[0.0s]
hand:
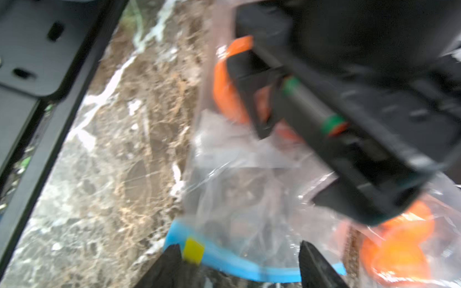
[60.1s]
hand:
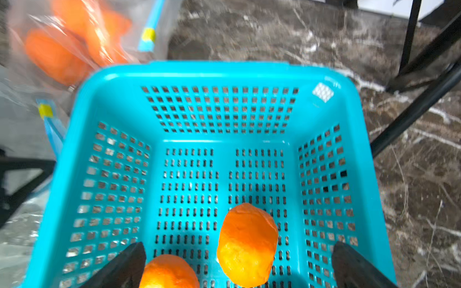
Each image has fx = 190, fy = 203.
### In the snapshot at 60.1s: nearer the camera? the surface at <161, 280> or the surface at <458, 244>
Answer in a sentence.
Of the surface at <161, 280> and the surface at <458, 244>, the one in front from the camera's view is the surface at <161, 280>.

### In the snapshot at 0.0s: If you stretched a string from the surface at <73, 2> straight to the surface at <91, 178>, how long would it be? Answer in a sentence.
Measured point to point, the surface at <73, 2> and the surface at <91, 178> are 12.2 centimetres apart.

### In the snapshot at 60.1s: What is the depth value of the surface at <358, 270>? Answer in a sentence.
The surface at <358, 270> is at a depth of 7.2 centimetres.

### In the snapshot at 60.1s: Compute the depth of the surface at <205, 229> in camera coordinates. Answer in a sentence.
The camera sees the surface at <205, 229> at a depth of 23.9 centimetres.

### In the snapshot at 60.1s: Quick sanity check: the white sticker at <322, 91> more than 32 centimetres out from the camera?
no

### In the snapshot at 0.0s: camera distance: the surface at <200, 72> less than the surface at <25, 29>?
no

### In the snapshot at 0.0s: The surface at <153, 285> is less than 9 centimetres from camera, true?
yes

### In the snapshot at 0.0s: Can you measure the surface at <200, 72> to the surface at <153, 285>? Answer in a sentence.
Between the surface at <200, 72> and the surface at <153, 285>, the distance is 17.5 centimetres.

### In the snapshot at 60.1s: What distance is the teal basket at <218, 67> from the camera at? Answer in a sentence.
The distance from the camera to the teal basket at <218, 67> is 18.2 centimetres.

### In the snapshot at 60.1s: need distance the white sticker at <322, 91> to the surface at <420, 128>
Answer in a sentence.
The white sticker at <322, 91> and the surface at <420, 128> are 21.7 centimetres apart.

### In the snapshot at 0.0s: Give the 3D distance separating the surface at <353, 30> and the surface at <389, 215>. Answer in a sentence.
The 3D distance between the surface at <353, 30> and the surface at <389, 215> comes to 5.9 centimetres.

